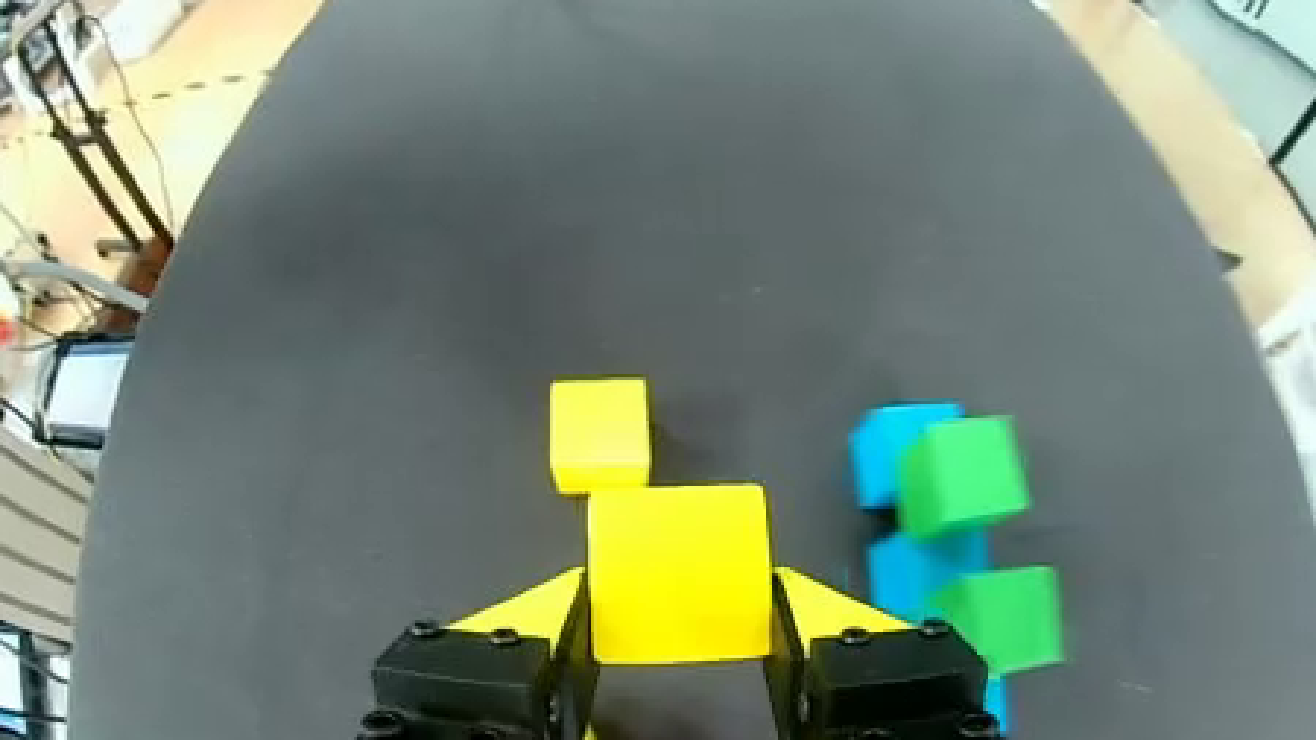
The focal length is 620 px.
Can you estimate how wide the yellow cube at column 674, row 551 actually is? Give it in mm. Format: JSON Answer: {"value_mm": 33}
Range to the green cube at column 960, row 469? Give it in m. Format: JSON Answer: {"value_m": 0.167}
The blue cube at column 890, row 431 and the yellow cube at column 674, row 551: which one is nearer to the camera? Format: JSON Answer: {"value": "yellow cube"}
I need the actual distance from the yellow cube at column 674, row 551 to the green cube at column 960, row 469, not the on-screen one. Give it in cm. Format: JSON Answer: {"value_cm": 9.8}
